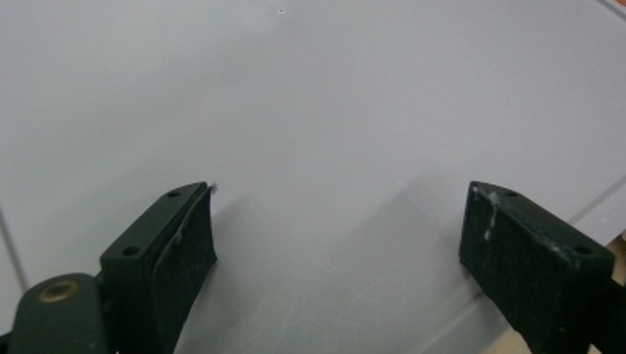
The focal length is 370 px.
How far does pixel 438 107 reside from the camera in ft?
0.433

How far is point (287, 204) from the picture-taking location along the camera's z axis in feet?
0.375

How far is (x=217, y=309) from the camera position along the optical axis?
9.2cm

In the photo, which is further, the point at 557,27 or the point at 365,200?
the point at 557,27

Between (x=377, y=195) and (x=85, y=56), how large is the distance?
0.124m

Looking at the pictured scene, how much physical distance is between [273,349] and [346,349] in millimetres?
19

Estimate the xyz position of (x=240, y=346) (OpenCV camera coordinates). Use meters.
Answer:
(-0.019, 0.045, 0.095)

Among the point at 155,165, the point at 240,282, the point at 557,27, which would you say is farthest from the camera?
the point at 557,27

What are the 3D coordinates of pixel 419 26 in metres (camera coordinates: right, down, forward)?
(0.043, -0.061, 0.150)

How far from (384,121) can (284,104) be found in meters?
0.036

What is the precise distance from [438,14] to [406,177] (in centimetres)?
7.8

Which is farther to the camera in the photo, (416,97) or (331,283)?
(416,97)

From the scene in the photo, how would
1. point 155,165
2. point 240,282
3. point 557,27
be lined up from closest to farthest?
point 240,282, point 155,165, point 557,27

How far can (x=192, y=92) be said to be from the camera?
134 millimetres

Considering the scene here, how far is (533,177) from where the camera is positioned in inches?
4.64

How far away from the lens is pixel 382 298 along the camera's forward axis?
0.334ft

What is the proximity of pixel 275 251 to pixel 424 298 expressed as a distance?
44mm

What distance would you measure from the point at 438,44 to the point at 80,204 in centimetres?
14.0

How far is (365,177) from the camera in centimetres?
11.9

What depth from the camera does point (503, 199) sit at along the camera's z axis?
8.2 cm

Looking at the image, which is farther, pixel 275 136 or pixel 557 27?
pixel 557 27

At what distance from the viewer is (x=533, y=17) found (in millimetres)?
154

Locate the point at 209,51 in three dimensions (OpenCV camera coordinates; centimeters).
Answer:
(-4.0, -4.9, 14.3)
